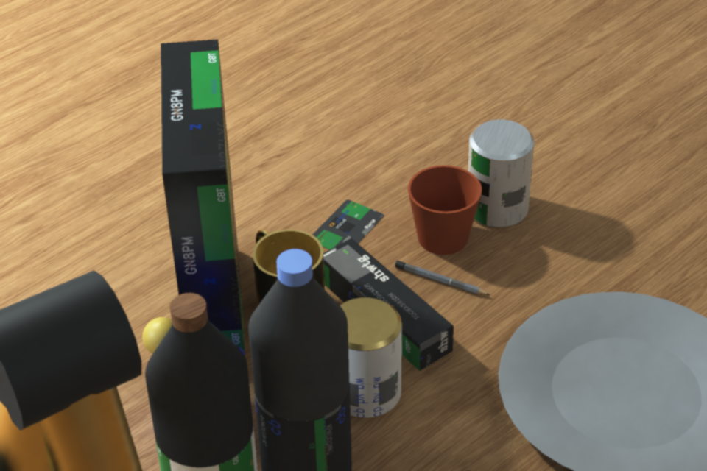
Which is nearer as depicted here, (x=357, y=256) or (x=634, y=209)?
(x=357, y=256)

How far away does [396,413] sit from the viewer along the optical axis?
5.047ft

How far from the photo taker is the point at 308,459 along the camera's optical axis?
1.369 metres

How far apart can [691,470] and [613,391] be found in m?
0.131

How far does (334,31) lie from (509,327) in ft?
1.984

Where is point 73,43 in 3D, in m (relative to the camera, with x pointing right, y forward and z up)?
(-0.386, 2.040, 0.264)

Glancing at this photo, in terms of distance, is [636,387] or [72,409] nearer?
[72,409]

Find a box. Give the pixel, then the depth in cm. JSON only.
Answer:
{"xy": [378, 282], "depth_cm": 162.4}

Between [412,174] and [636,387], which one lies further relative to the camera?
[412,174]

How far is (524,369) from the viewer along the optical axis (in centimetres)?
156.4

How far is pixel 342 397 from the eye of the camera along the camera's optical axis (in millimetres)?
1342

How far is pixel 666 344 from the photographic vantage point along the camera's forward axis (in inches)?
62.86

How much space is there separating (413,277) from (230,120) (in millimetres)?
372

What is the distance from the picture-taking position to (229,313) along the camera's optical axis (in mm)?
1497

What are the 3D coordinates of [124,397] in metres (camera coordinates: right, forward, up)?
(-0.242, 1.562, -0.170)

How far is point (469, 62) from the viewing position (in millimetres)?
1993

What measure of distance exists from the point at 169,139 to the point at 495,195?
1.499 feet

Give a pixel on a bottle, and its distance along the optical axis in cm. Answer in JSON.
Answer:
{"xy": [199, 395], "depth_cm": 123.9}

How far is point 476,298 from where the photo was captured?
1661 millimetres
